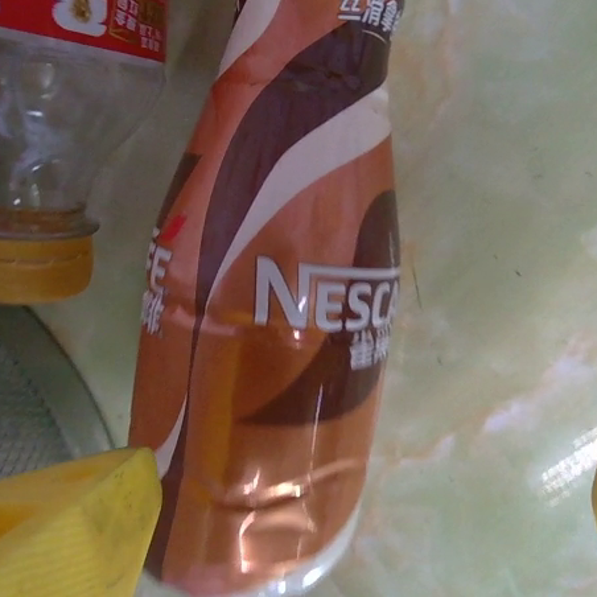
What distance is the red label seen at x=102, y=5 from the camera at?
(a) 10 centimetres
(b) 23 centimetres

(a) 10 centimetres

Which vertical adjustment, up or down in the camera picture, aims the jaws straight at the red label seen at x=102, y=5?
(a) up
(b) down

(a) up

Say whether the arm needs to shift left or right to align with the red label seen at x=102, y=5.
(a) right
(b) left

(b) left

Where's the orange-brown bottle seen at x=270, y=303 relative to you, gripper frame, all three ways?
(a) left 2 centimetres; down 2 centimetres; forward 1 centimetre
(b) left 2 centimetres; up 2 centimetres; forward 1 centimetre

(b) left 2 centimetres; up 2 centimetres; forward 1 centimetre

